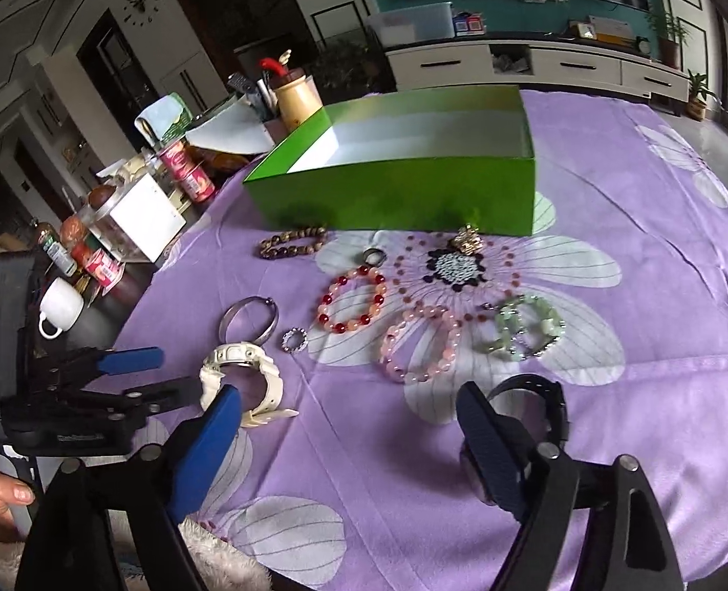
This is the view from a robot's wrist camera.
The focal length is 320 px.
Work out how far the surface at (614, 393) is from the camera's viewpoint.
Answer:
Approximately 13.9 cm
Given the surface at (477, 54) and the surface at (565, 224), return the one farther from the camera.
Answer:
The surface at (477, 54)
Next: the surface at (444, 315) or the surface at (139, 269), which is closer to the camera?
Answer:
The surface at (444, 315)
Would you say the surface at (367, 34) lies more than 80 cm from where the camera is?
Answer:
Yes
Report the depth value at the surface at (350, 356).
Answer:
Approximately 21.6 cm
